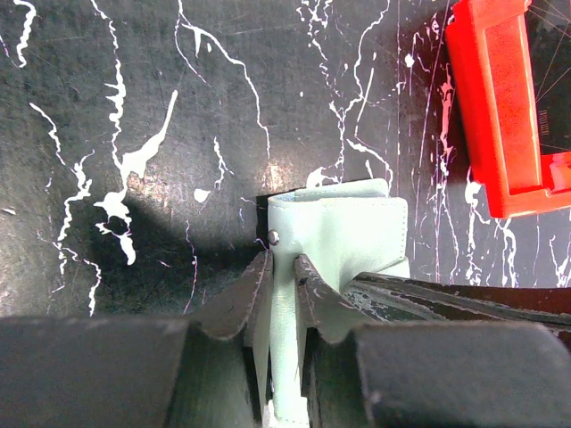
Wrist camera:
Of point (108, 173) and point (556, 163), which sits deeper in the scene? point (556, 163)
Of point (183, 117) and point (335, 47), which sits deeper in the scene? point (335, 47)
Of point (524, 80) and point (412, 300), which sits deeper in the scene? point (524, 80)
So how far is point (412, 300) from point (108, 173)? about 12 cm
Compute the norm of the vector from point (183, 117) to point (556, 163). about 21 cm
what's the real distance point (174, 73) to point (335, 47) about 8 cm
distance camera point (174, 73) about 12 cm
